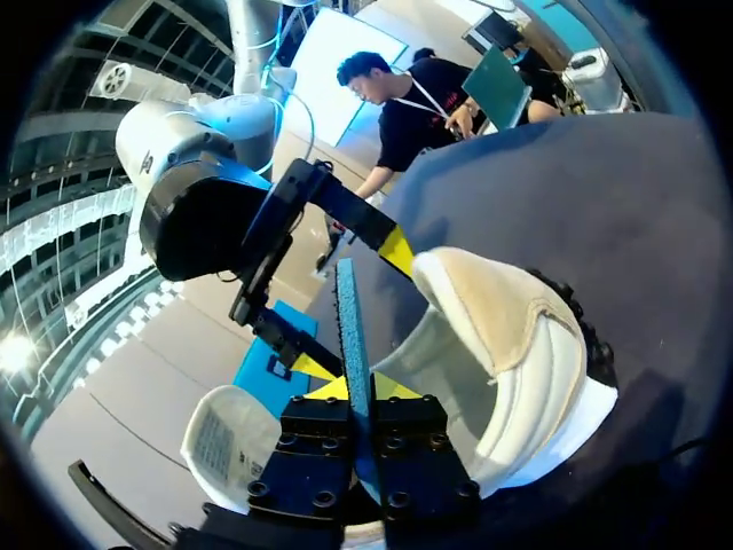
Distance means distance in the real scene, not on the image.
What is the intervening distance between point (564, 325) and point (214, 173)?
17.0cm

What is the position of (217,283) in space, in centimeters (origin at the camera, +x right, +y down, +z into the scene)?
(-156.3, 3.3, 222.9)

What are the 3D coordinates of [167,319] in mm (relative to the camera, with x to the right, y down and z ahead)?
(-1845, 362, 1697)

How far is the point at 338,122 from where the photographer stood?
157.5 cm

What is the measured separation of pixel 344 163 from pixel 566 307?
2.211 m

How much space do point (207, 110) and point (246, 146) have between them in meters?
0.078

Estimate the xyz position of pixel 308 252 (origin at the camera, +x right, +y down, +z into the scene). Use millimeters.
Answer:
(-564, -280, 2388)

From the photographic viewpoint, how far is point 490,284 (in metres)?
0.063

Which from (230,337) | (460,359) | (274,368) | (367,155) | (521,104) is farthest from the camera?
(230,337)

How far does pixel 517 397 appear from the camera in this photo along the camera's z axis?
0.053m

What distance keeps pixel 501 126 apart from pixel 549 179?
0.715m

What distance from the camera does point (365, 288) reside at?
1.682ft

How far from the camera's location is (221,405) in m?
0.098

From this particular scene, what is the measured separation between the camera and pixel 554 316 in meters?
0.061

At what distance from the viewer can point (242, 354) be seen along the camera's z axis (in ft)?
6.848

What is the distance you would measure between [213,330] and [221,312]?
216 mm

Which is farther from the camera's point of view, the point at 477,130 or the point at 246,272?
the point at 477,130

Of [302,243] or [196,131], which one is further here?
[302,243]

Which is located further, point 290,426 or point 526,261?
point 526,261

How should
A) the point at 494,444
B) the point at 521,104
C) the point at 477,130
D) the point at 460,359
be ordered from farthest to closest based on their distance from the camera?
the point at 477,130 > the point at 521,104 > the point at 460,359 > the point at 494,444

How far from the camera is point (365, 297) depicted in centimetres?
48.1

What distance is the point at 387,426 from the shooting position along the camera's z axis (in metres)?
0.068

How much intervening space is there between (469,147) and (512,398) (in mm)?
537
